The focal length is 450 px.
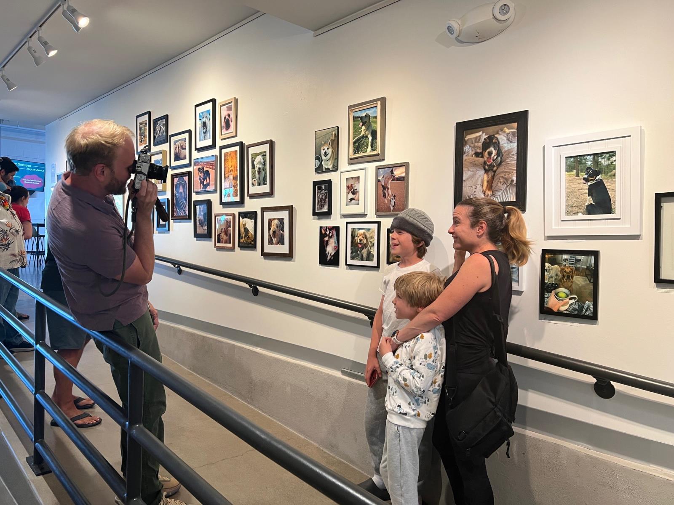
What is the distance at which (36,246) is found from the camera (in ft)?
37.2

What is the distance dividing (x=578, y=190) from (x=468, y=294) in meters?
0.67

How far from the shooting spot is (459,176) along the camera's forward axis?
7.38ft

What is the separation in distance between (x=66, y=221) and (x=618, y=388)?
85.3 inches

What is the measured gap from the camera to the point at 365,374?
247 cm

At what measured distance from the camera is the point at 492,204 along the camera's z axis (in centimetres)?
190

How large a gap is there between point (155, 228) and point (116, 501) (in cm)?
358

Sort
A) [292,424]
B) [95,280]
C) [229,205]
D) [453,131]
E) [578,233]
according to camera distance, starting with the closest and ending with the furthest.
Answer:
1. [95,280]
2. [578,233]
3. [453,131]
4. [292,424]
5. [229,205]

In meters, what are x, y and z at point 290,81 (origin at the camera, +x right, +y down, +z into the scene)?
(-0.34, -1.24, 3.23)

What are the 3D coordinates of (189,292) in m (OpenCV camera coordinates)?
(-1.43, 0.39, 4.34)

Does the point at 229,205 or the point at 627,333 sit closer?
the point at 627,333

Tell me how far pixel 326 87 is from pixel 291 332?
1.74 meters

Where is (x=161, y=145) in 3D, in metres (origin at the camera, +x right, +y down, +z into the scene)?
(-1.83, -1.11, 4.65)

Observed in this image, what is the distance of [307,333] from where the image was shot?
315 cm

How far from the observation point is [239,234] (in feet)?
12.3

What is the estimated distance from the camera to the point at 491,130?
84.1 inches

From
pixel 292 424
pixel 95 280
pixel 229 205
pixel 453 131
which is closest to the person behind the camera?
pixel 95 280

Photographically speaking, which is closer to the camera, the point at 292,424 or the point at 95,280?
the point at 95,280

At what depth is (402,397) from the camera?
6.24ft

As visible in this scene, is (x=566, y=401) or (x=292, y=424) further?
(x=292, y=424)

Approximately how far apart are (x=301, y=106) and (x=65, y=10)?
169 centimetres

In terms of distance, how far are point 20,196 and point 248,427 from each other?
4.39 m

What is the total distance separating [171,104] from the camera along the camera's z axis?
4.46m
